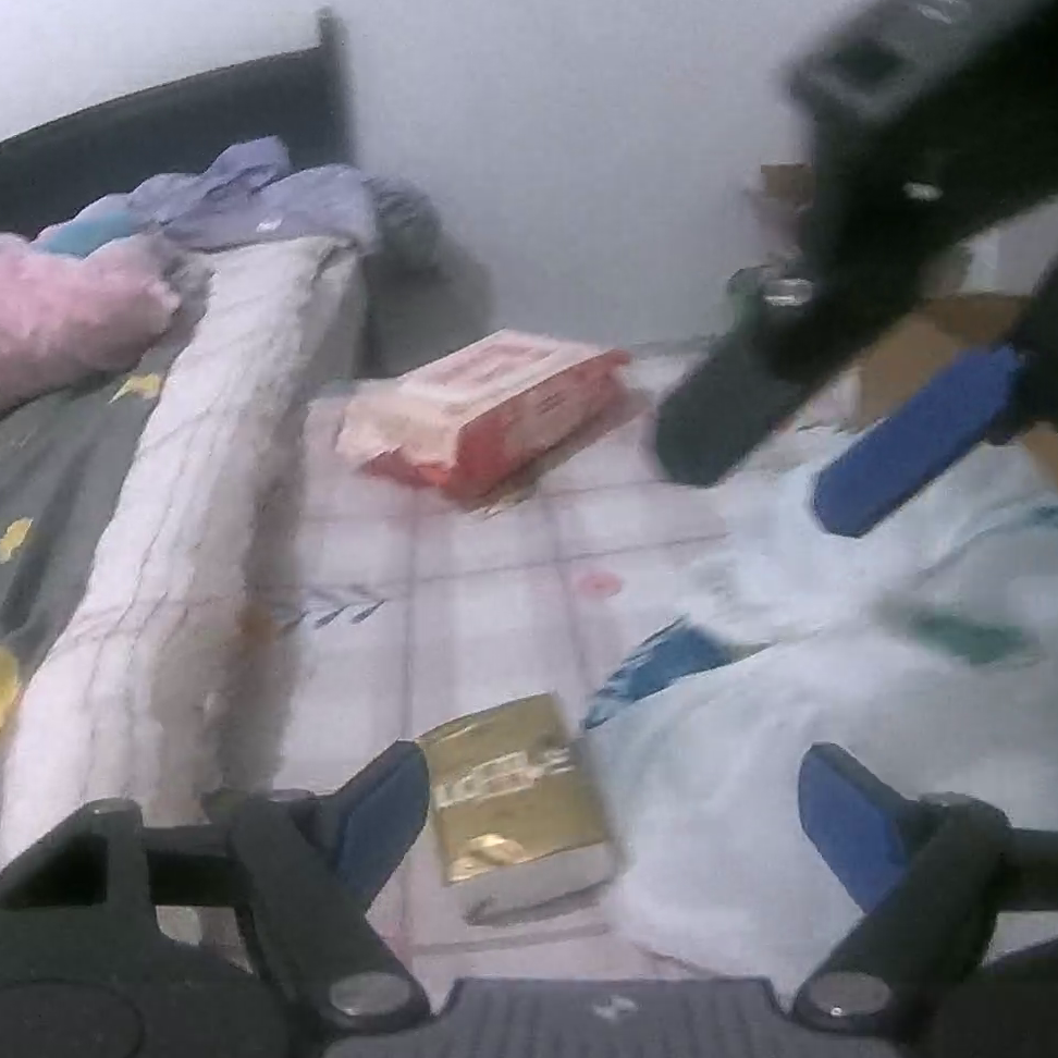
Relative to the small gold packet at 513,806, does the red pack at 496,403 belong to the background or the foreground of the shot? The background.
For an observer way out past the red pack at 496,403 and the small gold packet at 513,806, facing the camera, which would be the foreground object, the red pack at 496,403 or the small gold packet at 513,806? The red pack.
